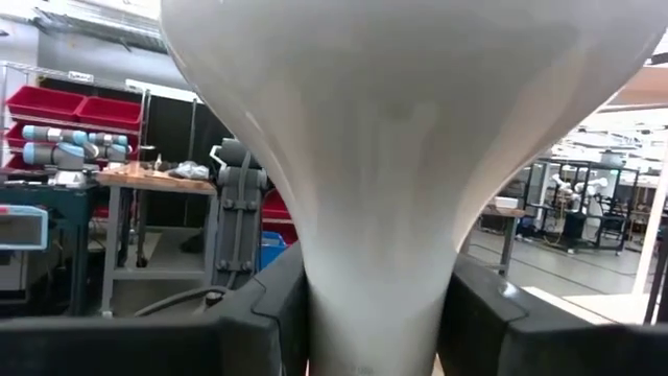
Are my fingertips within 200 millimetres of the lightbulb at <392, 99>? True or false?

true

